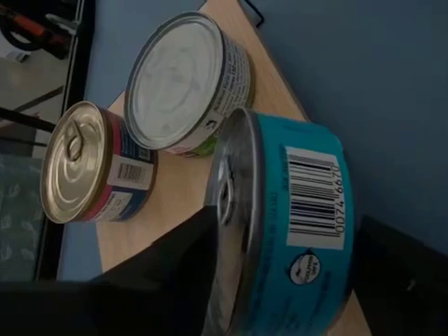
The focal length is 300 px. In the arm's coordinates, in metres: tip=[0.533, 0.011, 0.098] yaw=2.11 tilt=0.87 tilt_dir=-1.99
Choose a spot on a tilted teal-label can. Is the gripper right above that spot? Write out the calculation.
Tilted teal-label can: pixel (279, 232)
Where the gripper would land: (282, 223)
Error right in the image ≈ 0.014 m
Error up in the image ≈ -0.007 m
Image right, in the arm's axes = (cos(yaw), sin(yaw)) = (cos(2.11), sin(2.11)) = (-0.513, 0.858)
Image up, in the arm's axes = (-sin(yaw), cos(yaw)) = (-0.858, -0.513)
Move = error right × image right + error up × image up = 0.014 × (-0.513, 0.858) + (-0.007) × (-0.858, -0.513) = (-0.001, 0.016) m
Goal = tip + move = (0.533, 0.011) + (-0.001, 0.016) = (0.532, 0.027) m
Distance to move = √((-0.001)² + 0.016²) = 0.016 m
Lined up (within 0.02 m)? 0.016 < 0.02, so yes
